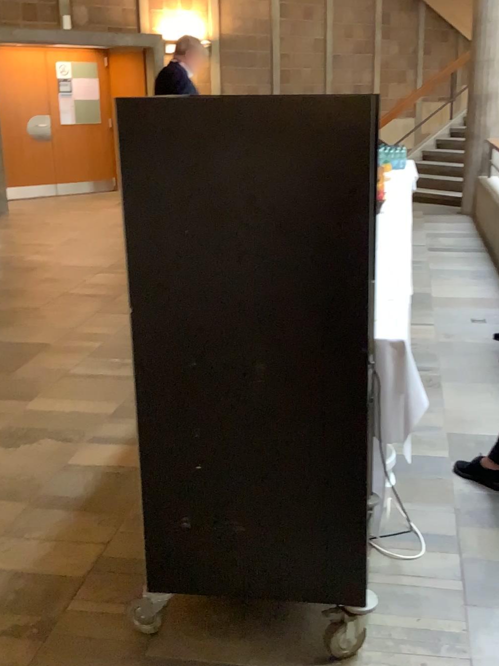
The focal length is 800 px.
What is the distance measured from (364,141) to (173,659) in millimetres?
1499

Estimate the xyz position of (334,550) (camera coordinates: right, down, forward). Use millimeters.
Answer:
(233, 591, 2192)

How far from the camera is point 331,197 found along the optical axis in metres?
1.91

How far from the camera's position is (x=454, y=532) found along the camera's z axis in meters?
2.85

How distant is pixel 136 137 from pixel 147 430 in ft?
2.52

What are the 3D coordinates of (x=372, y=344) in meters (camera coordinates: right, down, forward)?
(0.32, 0.03, 2.06)

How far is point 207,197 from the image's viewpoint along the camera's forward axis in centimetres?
196

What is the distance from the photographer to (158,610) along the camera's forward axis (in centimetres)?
240

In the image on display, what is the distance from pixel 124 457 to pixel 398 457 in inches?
46.2

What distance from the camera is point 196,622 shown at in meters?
2.43

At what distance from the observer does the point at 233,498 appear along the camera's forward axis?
2.19 meters

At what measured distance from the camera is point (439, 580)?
2.58 m

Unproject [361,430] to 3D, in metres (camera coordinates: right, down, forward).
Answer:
(0.29, 0.25, 2.06)

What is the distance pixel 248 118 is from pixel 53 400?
260 cm

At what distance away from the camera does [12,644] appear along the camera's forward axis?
238 cm

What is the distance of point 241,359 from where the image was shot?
2.07 metres

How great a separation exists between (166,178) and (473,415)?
2388mm
